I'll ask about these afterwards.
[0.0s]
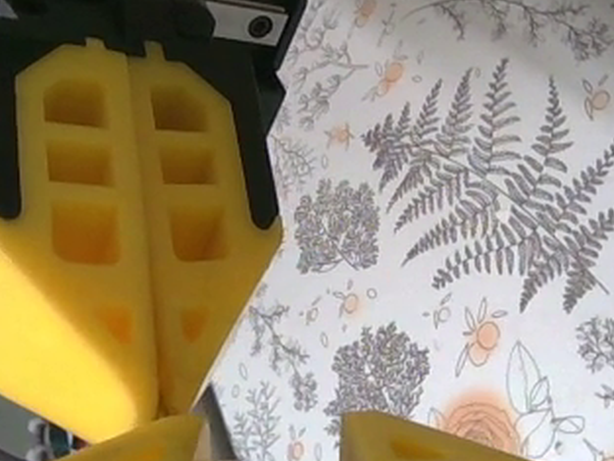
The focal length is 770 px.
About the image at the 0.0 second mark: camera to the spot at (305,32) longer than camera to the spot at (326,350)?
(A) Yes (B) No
A
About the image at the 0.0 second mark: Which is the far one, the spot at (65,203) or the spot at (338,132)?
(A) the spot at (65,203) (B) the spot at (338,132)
B
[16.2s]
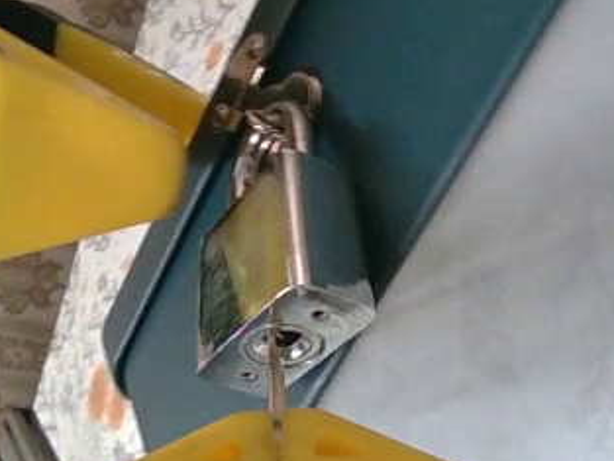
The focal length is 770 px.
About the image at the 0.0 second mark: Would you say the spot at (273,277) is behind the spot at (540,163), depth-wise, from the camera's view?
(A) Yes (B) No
A
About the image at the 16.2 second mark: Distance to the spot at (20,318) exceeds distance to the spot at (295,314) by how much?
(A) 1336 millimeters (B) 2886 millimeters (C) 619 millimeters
C
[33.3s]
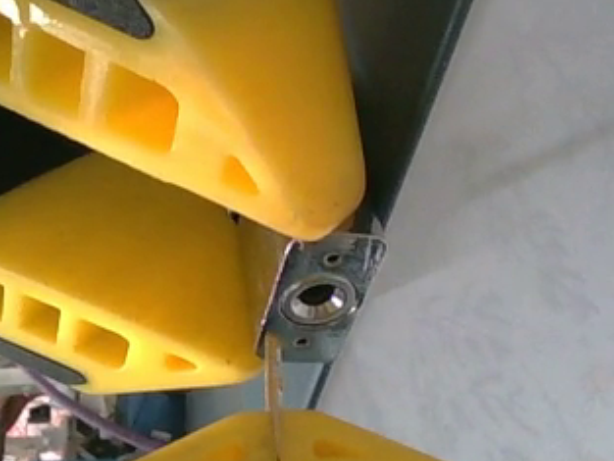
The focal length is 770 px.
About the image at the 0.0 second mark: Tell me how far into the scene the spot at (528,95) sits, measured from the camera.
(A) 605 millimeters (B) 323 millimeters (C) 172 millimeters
B
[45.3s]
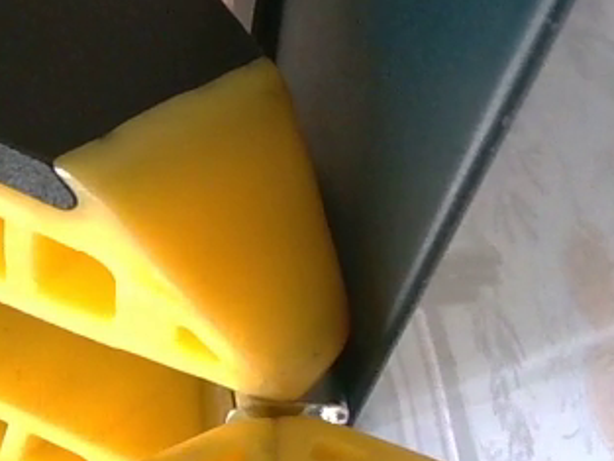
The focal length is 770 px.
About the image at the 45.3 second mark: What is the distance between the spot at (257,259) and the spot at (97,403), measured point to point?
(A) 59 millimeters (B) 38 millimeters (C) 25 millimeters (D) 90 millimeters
B
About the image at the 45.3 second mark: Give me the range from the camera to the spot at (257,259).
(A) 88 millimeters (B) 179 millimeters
A
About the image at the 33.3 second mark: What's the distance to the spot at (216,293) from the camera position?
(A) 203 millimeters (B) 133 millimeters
B
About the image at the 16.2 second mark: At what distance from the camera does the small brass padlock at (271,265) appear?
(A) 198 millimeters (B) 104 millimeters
B
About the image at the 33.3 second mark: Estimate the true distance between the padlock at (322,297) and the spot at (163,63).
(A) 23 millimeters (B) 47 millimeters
B
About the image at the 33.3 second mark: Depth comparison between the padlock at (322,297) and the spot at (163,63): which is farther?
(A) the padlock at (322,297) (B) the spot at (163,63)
A
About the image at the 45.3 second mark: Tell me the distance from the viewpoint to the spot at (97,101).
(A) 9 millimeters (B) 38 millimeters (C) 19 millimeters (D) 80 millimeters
D
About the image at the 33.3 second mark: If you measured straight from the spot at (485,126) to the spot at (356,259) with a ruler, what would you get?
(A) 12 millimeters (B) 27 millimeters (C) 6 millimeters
B
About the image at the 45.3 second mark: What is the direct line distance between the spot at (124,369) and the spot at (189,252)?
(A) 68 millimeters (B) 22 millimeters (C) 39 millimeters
C
